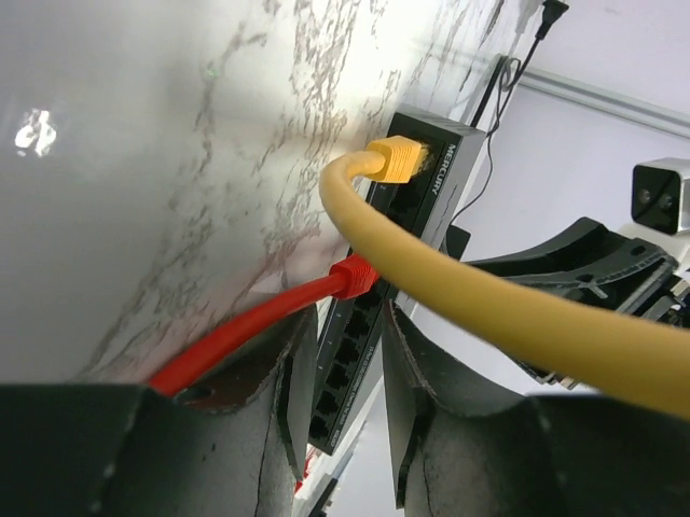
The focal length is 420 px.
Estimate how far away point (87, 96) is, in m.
0.045
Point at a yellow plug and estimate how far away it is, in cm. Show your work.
Pixel: (403, 153)
Opposite edges: (396, 136), (396, 182)
Size in the image = 182 − 136 = 46 px
True size ≈ 1.4 cm
Distance = focal length × true size / size in the image = 420 × 1.4 / 46 = 12.8 cm
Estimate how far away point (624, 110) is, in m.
0.724
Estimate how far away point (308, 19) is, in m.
0.077
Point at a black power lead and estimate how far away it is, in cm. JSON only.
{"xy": [501, 70], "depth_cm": 35.9}
